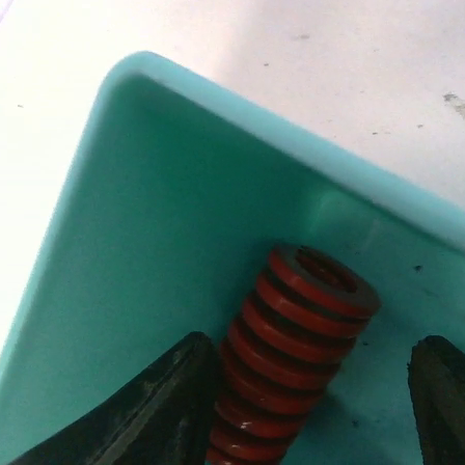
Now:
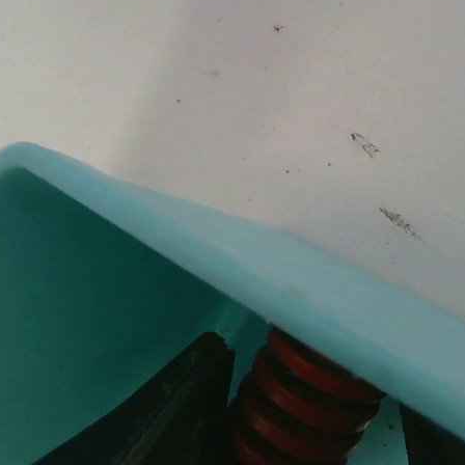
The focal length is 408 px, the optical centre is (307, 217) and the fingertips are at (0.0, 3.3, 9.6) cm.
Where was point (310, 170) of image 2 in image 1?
[399, 131]
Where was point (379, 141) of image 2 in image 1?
out of view
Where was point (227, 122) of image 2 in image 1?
[315, 85]
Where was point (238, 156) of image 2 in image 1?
[324, 118]
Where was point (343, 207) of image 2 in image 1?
[432, 169]
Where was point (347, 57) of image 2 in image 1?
[443, 17]
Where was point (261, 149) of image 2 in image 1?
[348, 111]
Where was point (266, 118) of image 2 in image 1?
[354, 80]
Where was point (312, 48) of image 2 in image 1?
[406, 8]
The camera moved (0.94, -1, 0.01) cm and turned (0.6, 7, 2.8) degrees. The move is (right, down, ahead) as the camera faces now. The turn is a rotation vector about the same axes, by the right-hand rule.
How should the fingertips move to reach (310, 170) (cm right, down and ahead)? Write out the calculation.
Match in image 1: (399, 131)
Lens distortion: small
Without the rotation = (399, 131) rotated by (-0.6, -7, -2.8) degrees = (344, 134)
Shift in y = 134 − 170 = -36 px
Pixels from centre = 134 − 217 = -83 px
Depth = (focal length × move down − pixels from centre × move ahead) ÷ shift = (408 × (-1) − (-83) × 0.01) ÷ (-36) = (-408 − (-0.83)) ÷ (-36) = -407.17 ÷ (-36) = 11.3 cm
Right of the camera = (x − centre x) × depth ÷ focal length = (310 − 307) × 11.3 ÷ 408 = 0.1 cm
Down from the camera = (y − centre y) × depth ÷ focal length = (170 − 217) × 11.3 ÷ 408 = -1.3 cm
From the fingertips = (right, down, depth) − fingertips = (0.1, -1.3, 11.3) − (0.0, 3.3, 9.6) = (0.1, -4.6, 1.7) cm
Between the fingers? no
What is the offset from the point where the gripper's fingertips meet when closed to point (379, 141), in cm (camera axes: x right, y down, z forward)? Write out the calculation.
Match in image 1: out of view, so can't triangulate
Depth by eye ≈ 10.9 cm
Right of the camera = (x − centre x) × depth ÷ focal length = (379 − 307) × 10.9 ÷ 408 = 1.9 cm
Down from the camera = (y − centre y) × depth ÷ focal length = (141 − 217) × 10.9 ÷ 408 = -2.0 cm
From the fingertips = (right, down, depth) − fingertips = (1.9, -2.0, 10.9) − (0.0, 3.3, 9.6) = (1.9, -5.3, 1.3) cm
Between the fingers? no
